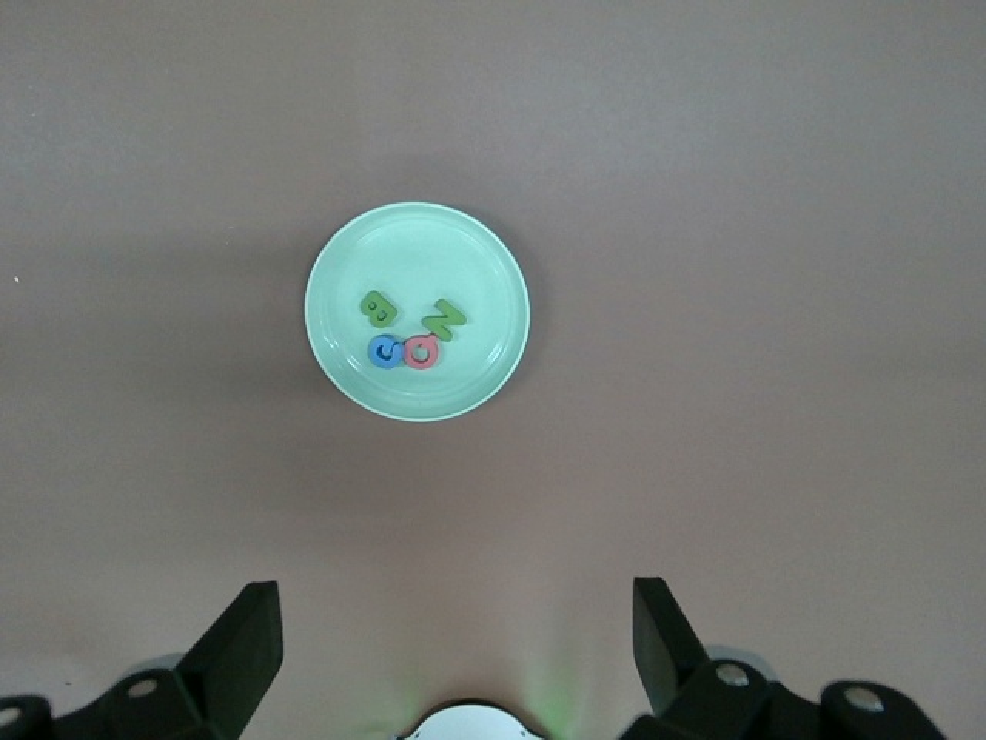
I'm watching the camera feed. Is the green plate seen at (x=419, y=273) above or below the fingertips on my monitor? above
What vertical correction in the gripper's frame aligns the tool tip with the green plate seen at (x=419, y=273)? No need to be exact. 10 centimetres up
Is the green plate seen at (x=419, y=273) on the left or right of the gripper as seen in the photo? left
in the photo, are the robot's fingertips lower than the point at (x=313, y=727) no
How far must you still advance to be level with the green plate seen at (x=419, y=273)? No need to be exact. approximately 39 centimetres
